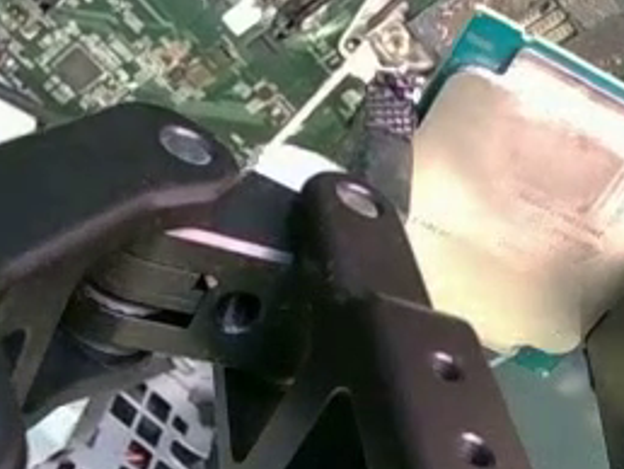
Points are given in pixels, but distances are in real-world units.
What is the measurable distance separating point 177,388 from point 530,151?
0.286 metres

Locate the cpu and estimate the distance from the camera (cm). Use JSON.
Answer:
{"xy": [550, 206], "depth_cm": 14.0}

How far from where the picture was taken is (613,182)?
138 millimetres

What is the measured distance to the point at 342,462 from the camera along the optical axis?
0.086 metres

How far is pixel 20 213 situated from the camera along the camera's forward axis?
0.088 meters

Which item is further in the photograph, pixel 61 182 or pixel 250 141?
pixel 250 141

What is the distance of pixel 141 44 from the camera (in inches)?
11.93

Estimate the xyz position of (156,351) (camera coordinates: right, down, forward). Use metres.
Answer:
(-0.016, 0.013, 0.106)

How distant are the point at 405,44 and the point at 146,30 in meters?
0.078

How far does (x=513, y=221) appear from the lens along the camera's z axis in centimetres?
14.2

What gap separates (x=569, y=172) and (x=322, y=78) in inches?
6.65

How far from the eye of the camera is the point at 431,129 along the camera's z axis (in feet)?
0.454

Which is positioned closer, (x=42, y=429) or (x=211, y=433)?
(x=42, y=429)

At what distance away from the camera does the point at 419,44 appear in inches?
11.14

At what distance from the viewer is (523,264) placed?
5.72 inches

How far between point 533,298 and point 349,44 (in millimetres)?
158

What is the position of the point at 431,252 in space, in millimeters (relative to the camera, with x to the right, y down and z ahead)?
(19, 3, 147)

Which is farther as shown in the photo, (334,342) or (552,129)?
(552,129)
